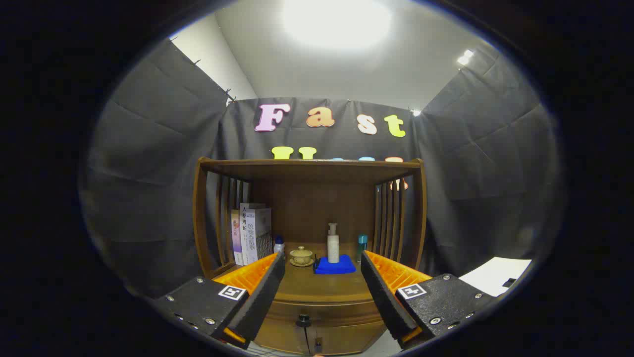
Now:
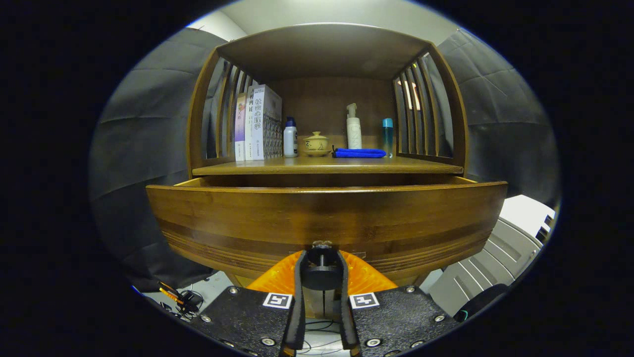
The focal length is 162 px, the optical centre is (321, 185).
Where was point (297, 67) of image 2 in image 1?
[285, 178]
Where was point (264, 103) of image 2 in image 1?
[255, 227]
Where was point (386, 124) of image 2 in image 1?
[362, 240]
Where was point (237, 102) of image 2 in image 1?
[232, 218]
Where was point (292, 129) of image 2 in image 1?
[281, 246]
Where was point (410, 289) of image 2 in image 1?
on the gripper
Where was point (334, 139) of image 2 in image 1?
[317, 247]
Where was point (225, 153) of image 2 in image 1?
[227, 262]
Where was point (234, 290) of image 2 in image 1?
on the gripper
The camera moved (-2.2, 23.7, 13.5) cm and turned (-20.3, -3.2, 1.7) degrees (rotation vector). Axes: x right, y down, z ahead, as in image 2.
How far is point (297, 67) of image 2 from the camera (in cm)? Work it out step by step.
Match in image 1: (285, 178)
Lens distortion: too large to triangulate
Estimated depth ≈ 40.8 cm
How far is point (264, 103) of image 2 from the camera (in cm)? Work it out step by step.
Match in image 1: (255, 227)
Lens distortion: too large to triangulate
Estimated depth ≈ 36.6 cm
